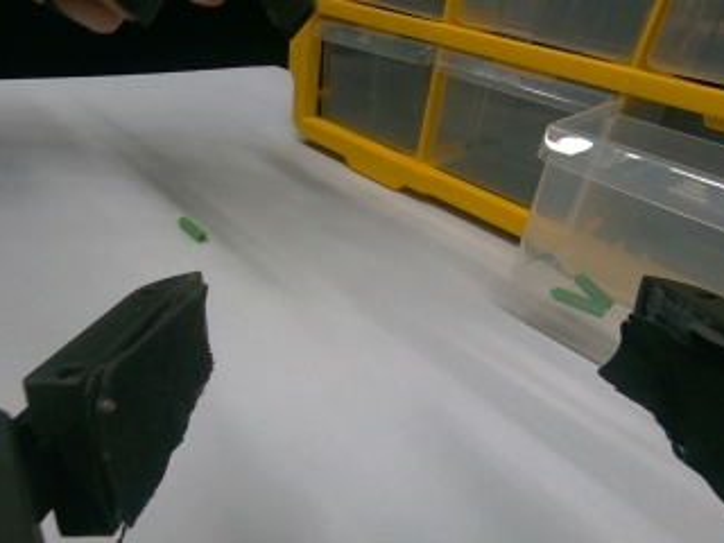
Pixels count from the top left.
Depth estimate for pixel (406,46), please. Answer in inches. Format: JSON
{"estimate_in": 13.2}
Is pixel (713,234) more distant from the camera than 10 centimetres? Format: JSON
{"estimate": true}
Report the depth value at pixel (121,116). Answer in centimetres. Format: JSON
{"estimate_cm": 45.1}
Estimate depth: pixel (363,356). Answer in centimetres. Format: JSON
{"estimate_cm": 22.4}
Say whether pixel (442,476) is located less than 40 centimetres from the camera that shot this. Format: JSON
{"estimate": true}
